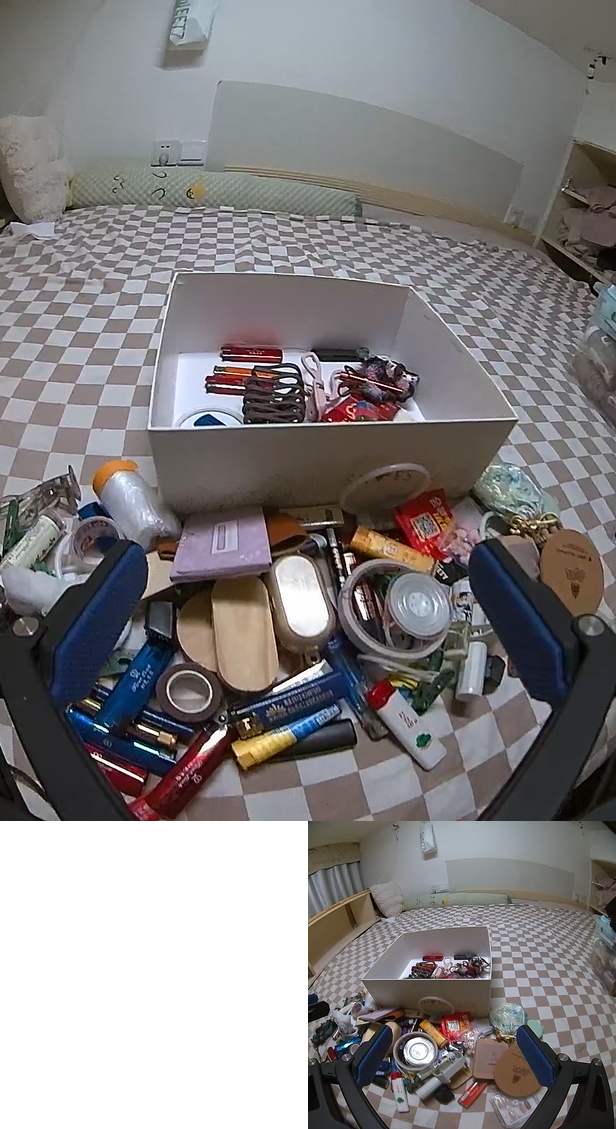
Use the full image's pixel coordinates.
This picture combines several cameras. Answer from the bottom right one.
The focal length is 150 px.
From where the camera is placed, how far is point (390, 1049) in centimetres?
24.5

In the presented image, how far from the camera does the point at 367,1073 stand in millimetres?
56

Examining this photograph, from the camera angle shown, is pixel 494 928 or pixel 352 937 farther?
pixel 352 937

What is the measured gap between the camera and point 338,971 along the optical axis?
0.528 metres

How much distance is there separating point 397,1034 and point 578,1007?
46.0cm

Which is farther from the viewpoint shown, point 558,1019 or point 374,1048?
point 558,1019

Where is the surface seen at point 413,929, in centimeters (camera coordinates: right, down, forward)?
(-28.4, -27.3, 80.3)

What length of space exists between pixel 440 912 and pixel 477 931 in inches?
25.84

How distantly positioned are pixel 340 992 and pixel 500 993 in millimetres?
581

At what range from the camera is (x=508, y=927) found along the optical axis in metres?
0.688

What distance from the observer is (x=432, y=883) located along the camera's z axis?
3.600 ft

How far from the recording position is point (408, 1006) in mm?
332

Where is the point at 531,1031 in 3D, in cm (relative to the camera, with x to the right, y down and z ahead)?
(5.0, 4.0, 9.0)

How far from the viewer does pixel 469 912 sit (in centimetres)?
92.8

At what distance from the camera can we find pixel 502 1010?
0.313m

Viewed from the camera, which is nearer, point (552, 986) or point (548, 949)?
point (552, 986)

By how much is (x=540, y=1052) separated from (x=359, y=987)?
575 millimetres
